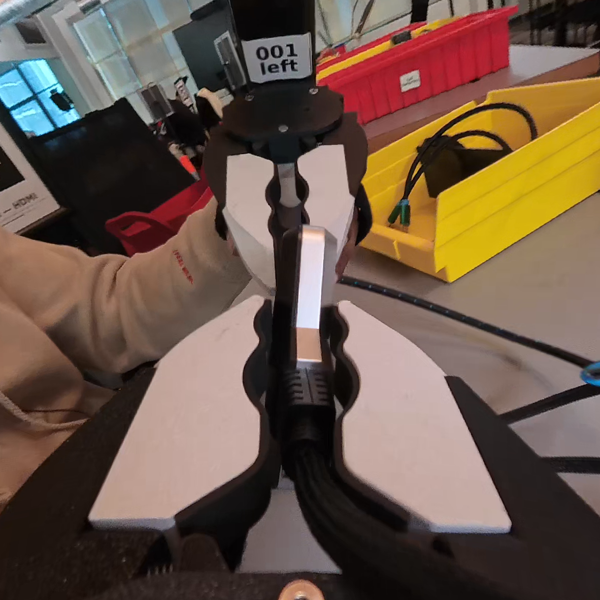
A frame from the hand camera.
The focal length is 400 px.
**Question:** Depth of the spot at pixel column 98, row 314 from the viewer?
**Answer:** 17.3 inches

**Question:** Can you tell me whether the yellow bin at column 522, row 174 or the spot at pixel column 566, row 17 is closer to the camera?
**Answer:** The yellow bin at column 522, row 174

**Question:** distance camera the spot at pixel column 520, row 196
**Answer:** 16.1 inches

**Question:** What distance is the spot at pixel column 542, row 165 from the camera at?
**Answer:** 15.8 inches

